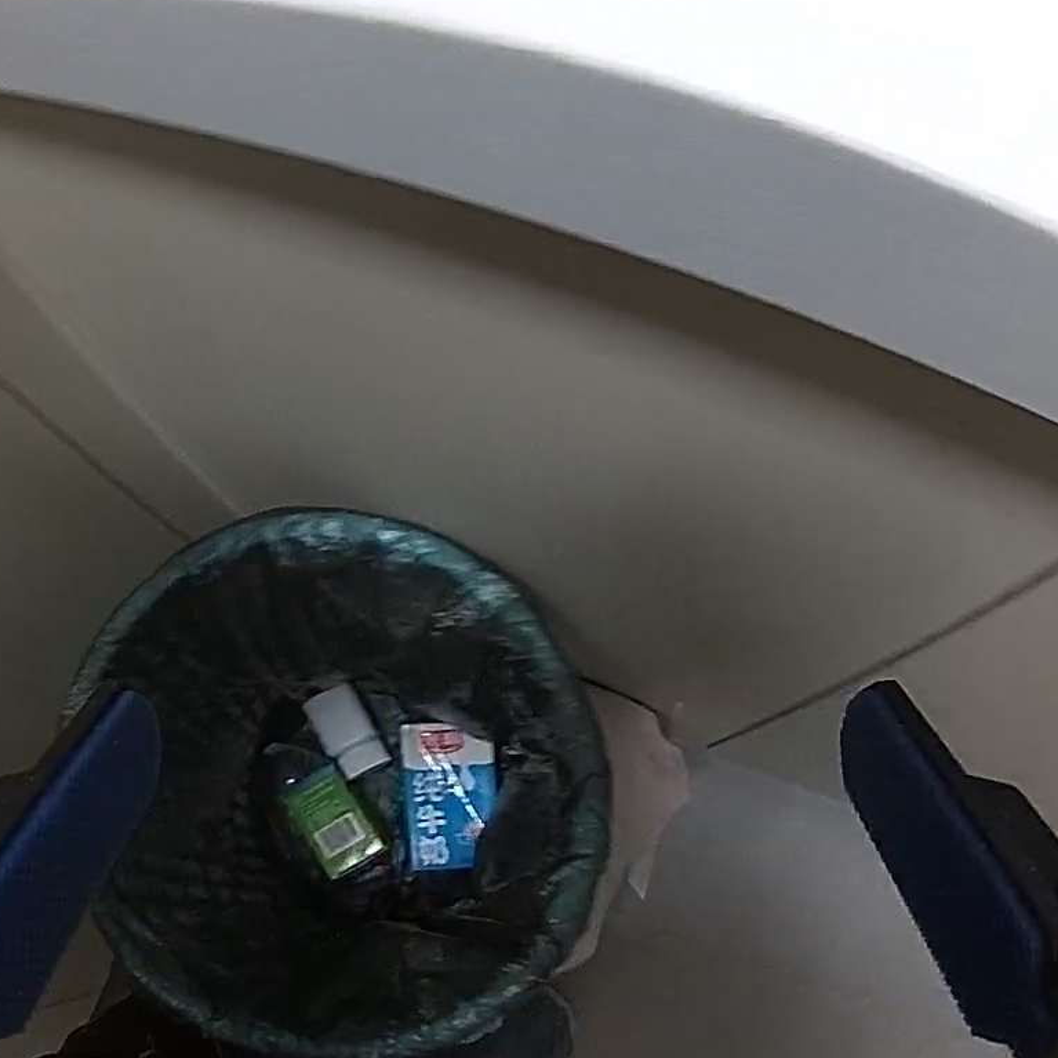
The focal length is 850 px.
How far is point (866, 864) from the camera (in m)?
0.749
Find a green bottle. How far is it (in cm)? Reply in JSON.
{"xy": [330, 813], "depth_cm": 55.9}
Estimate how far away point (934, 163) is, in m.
0.091
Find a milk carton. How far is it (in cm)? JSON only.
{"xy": [442, 797], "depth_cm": 55.8}
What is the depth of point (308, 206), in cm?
20.1
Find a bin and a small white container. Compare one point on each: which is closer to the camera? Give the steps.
Bin: pixel (569, 802), depth ~ 36.4 cm
Small white container: pixel (345, 727), depth ~ 58.8 cm
Depths: 36.4 < 58.8
Answer: bin
